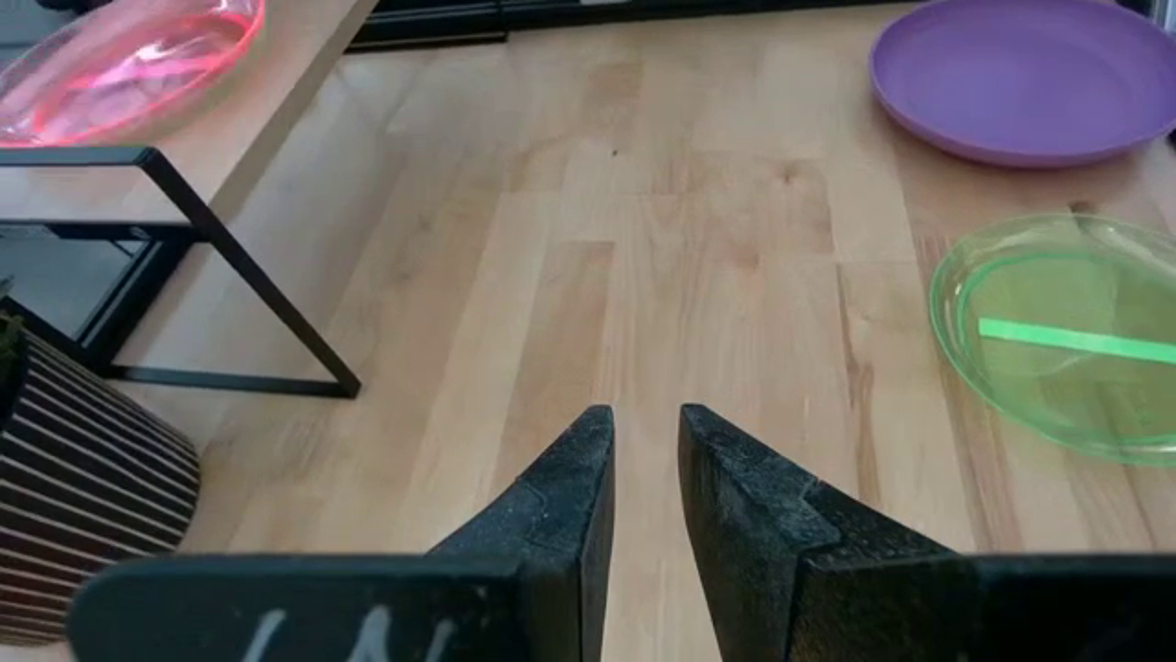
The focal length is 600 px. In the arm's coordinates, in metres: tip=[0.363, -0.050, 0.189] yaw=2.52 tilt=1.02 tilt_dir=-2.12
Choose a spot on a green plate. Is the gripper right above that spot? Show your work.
Green plate: pixel (1055, 284)
Going straight down, the gripper lands at: (671, 648)
Offset right in the image ≈ 0.232 m
Offset up in the image ≈ 0.176 m
Image right, in the arm's axes = (cos(yaw), sin(yaw)) = (cos(2.52), sin(2.52)) = (-0.813, 0.582)
Image up, in the arm's axes = (-sin(yaw), cos(yaw)) = (-0.582, -0.813)
Move = offset right × image right + offset up × image up = 0.232 × (-0.813, 0.582) + 0.176 × (-0.582, -0.813) = (-0.291, -0.008) m
Goal = tip + move = (0.363, -0.050) + (-0.291, -0.008) = (0.072, -0.058) m
Distance to move = √((-0.291)² + (-0.008)²) = 0.291 m
Lined up (within 0.02 m)? 0.291 ≥ 0.02, so no
